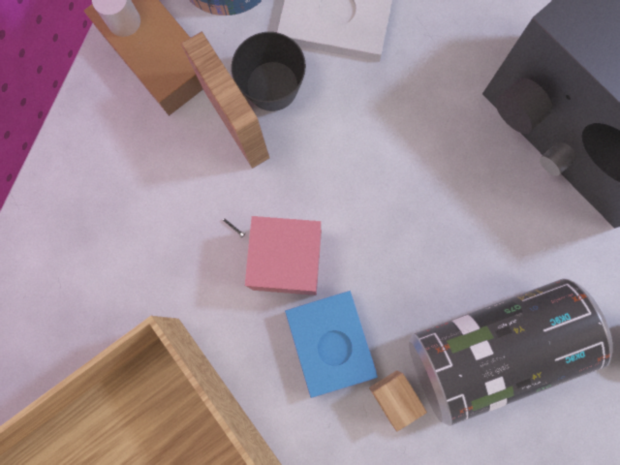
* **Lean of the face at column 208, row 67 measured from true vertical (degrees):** 90
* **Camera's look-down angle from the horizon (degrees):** 81
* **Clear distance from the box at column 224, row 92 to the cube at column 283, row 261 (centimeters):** 4.7
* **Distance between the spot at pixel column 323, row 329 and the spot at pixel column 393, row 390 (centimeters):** 6.6
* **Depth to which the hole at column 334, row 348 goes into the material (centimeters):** 0.5
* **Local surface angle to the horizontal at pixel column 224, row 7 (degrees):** 88
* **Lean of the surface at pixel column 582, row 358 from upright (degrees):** 56
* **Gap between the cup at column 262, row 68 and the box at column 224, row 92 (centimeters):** 0.5
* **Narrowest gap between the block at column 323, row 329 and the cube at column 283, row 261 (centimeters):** 0.5
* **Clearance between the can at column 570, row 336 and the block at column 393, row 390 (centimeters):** 0.7
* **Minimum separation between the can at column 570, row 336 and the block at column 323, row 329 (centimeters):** 2.8
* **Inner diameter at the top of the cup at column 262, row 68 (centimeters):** 5.4
